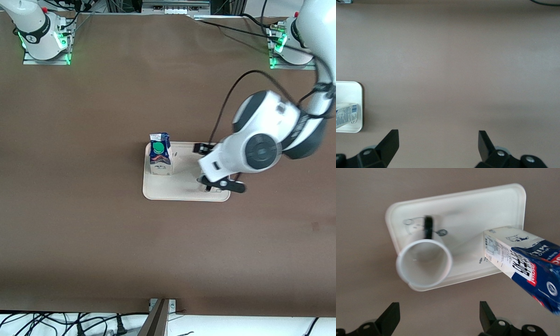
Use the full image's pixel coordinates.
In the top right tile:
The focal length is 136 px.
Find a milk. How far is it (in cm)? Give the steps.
Pixel: (346, 113)
Opposite edges: (347, 102), (347, 123)
Size in the image = 123 - 102 = 21 px
True size ≈ 8.5 cm
Distance = focal length * true size / size in the image = 136 * 8.5 / 21 = 55.0 cm
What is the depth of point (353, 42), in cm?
56.3
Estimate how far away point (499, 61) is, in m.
0.538
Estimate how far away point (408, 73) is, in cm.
55.9
